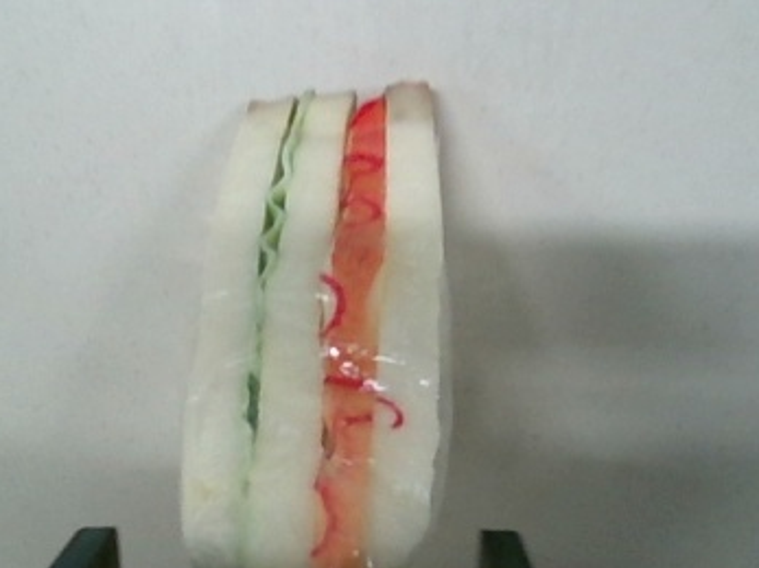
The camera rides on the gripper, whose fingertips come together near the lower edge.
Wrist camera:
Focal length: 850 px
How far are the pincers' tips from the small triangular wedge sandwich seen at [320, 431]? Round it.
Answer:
3 cm
